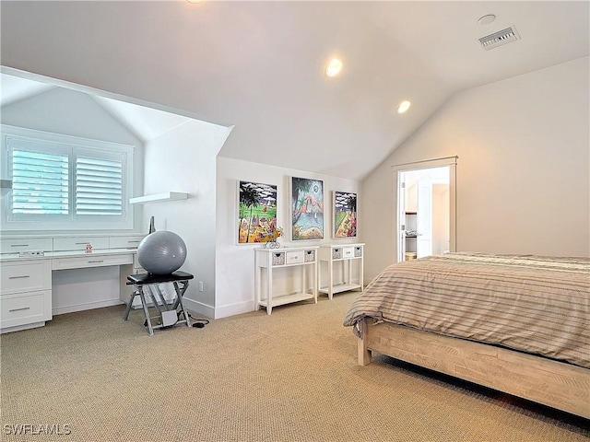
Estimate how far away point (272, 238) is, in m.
4.691
